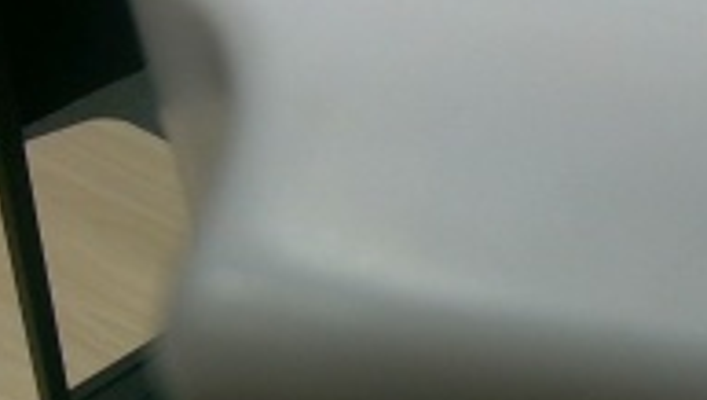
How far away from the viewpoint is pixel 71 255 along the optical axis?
20.14 inches

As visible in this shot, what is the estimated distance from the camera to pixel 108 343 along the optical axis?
0.44m

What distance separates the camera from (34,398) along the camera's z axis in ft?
1.34

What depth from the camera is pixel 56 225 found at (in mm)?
536

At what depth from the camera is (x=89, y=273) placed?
0.49 m
